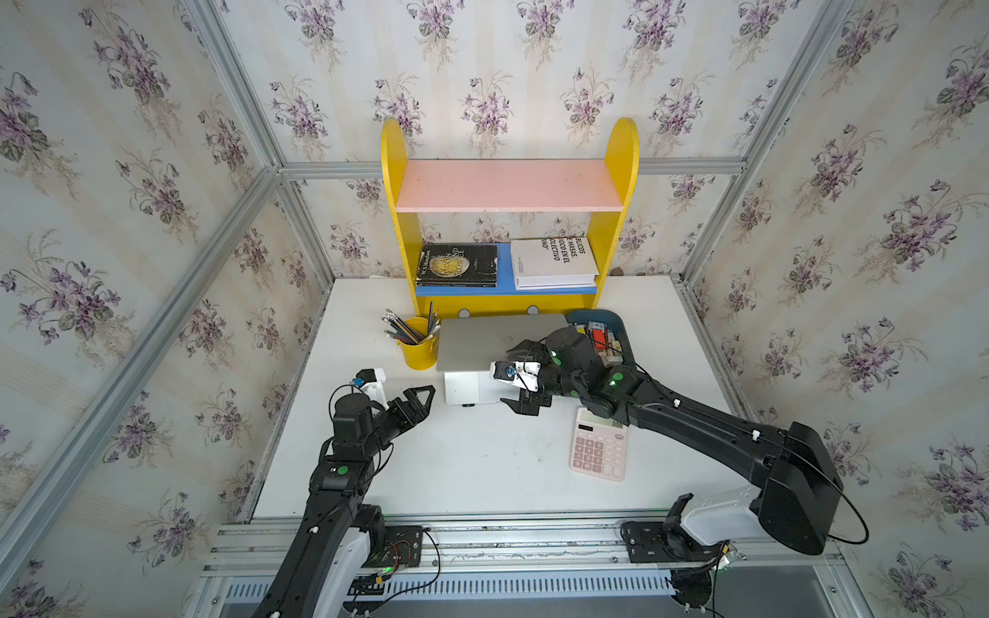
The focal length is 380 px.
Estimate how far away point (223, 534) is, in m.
0.77
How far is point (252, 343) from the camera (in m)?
0.89
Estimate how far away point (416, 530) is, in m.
0.76
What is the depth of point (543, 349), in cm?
75.0
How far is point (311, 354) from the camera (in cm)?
104.5
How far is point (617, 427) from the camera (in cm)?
87.9
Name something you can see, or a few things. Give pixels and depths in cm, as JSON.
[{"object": "black book", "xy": [475, 265], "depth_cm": 103.6}]
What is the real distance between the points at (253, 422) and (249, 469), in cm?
10.5
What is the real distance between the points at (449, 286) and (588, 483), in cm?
57.7
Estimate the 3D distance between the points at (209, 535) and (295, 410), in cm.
28.4
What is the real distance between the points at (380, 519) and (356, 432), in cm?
18.6
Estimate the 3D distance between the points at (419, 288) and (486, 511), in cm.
55.7
